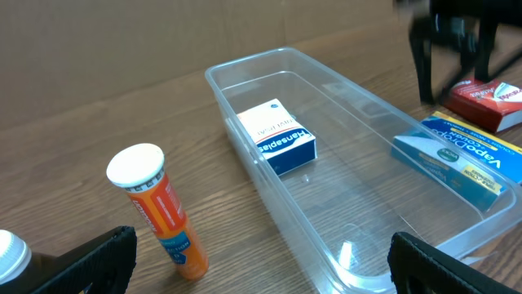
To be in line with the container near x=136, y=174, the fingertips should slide 7.2 centimeters left.
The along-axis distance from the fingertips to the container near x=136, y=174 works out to 6.0 centimeters.
